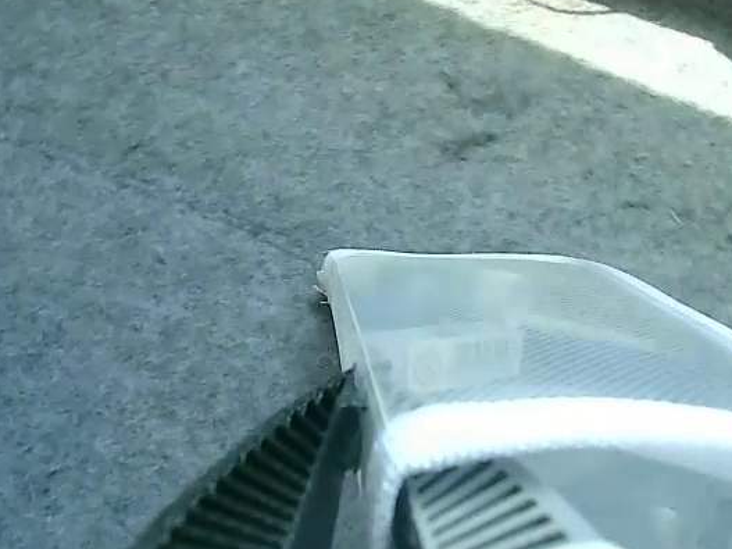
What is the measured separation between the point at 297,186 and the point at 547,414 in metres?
0.240

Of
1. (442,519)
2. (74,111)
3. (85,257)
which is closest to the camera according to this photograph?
(442,519)

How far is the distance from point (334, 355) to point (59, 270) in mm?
141

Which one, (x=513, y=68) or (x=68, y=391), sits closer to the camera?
(x=68, y=391)

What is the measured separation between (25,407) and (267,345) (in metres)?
0.112

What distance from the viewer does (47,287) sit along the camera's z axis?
31.3cm

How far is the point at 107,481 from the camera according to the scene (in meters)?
0.281

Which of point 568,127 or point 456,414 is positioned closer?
point 456,414

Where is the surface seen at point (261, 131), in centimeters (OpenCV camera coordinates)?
(-5.5, -7.5, 33.8)

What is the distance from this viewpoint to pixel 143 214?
0.324 meters

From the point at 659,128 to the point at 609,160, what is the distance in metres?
0.034

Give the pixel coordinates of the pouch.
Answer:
(561, 353)

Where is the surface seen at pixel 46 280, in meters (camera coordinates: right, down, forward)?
(-0.155, 0.003, 0.314)

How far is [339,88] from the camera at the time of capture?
34.6cm

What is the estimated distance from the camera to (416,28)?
0.358 m

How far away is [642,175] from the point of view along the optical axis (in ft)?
1.058

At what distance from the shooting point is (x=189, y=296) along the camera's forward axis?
308 millimetres

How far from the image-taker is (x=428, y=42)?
354 mm
